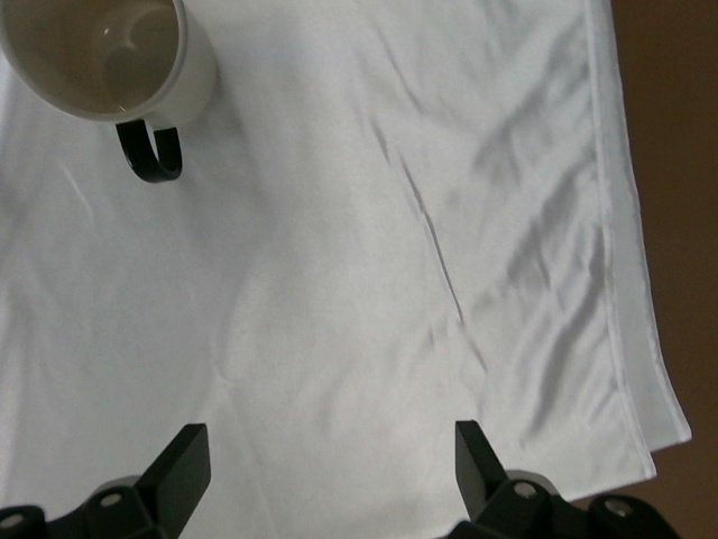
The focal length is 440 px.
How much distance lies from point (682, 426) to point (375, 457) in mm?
274

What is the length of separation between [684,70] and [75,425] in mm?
560

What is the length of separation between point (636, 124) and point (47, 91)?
1.320 ft

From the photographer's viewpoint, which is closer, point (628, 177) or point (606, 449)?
point (628, 177)

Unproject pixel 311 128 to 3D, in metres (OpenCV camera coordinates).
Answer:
(-0.037, -0.105, 0.319)

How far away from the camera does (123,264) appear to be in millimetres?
327

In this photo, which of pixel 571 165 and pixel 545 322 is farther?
pixel 545 322

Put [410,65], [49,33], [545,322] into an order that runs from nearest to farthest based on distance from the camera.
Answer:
1. [49,33]
2. [410,65]
3. [545,322]

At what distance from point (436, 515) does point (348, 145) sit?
1.095 ft

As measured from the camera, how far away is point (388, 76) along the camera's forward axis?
1.039ft

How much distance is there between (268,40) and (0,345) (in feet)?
1.007

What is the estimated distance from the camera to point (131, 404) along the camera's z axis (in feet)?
1.146

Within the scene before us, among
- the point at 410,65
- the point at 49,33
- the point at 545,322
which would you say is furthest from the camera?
the point at 545,322

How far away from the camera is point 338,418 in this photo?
367mm

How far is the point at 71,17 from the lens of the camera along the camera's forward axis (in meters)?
0.266

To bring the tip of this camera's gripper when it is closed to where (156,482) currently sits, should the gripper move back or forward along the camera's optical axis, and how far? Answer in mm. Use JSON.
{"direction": "back", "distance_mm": 50}

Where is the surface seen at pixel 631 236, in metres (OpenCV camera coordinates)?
(0.223, -0.029, 0.356)

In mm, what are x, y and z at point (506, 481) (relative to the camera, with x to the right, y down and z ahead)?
(37, 54, 111)

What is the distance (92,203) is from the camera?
0.317m

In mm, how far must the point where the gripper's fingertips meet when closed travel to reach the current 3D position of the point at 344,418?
214

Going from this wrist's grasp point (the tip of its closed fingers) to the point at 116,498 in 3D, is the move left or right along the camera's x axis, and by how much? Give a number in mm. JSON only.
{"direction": "left", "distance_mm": 49}

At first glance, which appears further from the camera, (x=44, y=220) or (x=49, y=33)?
(x=44, y=220)

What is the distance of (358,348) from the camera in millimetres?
356

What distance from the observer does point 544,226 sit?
1.144 feet

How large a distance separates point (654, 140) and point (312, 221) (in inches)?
11.05

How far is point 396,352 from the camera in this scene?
1.180ft

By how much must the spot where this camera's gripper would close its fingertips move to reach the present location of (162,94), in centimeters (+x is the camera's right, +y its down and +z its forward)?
(-9.6, -15.4, 6.7)
